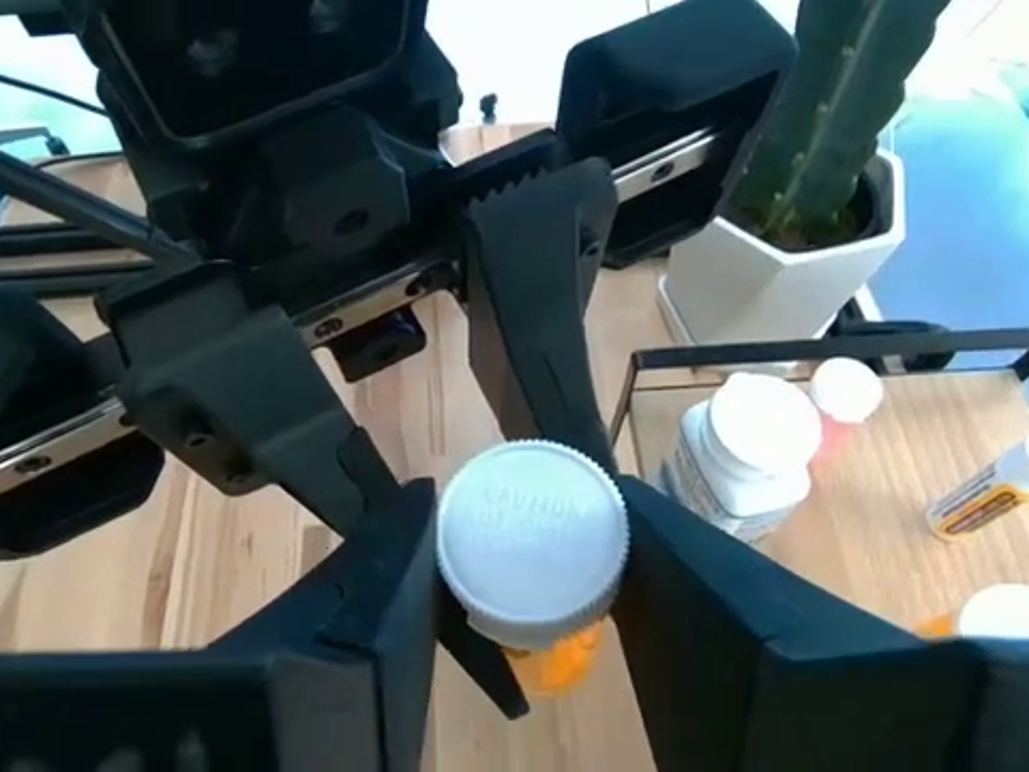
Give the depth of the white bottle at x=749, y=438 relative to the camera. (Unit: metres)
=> 0.247
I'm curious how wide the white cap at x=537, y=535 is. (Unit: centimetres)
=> 2.6
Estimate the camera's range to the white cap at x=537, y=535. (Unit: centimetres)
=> 9.3
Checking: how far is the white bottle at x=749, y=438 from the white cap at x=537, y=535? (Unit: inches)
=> 7.1
